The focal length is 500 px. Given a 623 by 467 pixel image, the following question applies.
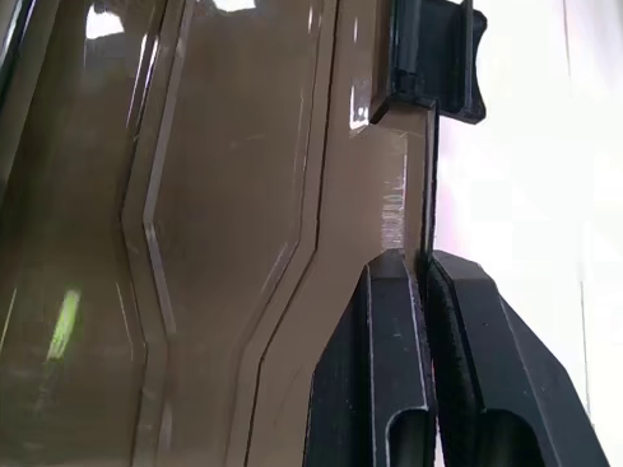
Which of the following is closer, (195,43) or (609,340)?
(195,43)

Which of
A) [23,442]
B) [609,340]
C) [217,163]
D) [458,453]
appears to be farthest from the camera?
[609,340]

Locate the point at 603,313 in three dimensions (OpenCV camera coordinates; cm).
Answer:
(13.0, 3.6, 21.2)

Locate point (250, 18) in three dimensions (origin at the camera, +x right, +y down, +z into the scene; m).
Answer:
(-0.016, -0.059, 0.138)

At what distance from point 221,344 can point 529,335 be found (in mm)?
72

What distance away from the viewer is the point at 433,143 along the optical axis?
11.5 cm

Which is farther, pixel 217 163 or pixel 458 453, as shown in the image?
pixel 217 163

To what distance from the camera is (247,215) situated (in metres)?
0.126

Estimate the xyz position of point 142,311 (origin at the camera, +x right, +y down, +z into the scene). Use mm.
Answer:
(-38, 17, 114)

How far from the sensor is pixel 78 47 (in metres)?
0.119

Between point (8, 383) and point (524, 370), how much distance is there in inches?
3.72

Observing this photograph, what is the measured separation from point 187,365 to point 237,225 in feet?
0.114

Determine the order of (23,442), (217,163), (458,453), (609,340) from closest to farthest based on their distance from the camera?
(458,453) → (23,442) → (217,163) → (609,340)

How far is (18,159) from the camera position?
10.8 cm

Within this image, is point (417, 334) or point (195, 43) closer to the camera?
point (417, 334)

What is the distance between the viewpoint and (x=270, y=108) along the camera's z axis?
0.133 m

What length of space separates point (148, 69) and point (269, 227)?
4.9 cm

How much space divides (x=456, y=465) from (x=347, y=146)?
3.36 inches

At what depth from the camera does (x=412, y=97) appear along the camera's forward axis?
4.41 inches

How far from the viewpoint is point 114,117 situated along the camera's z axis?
0.390 feet

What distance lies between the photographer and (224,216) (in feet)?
0.408

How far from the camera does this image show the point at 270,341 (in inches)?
4.70
